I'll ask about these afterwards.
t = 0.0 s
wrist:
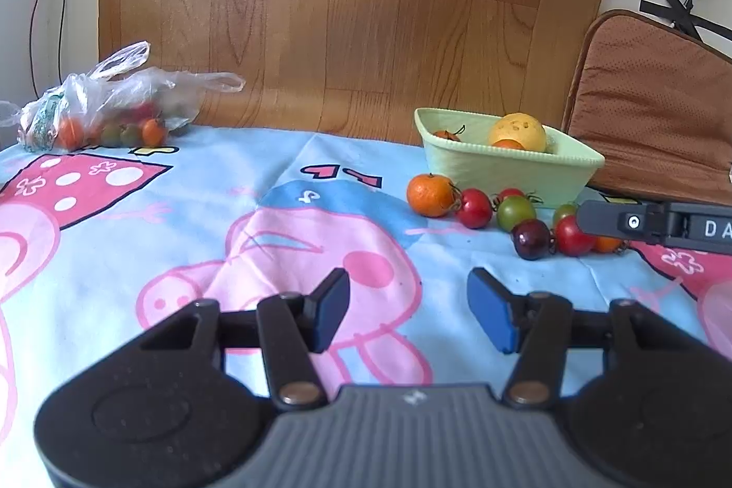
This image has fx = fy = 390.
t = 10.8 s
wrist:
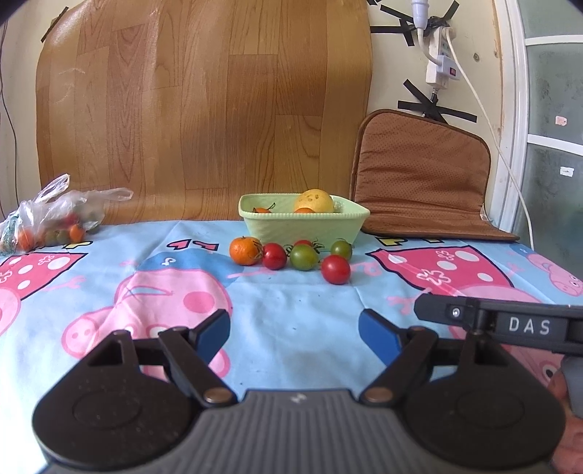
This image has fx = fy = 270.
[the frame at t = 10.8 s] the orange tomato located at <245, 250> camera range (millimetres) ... 293
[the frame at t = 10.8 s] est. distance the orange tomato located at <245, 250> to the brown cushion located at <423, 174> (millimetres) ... 432
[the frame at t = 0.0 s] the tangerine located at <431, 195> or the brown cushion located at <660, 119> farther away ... brown cushion
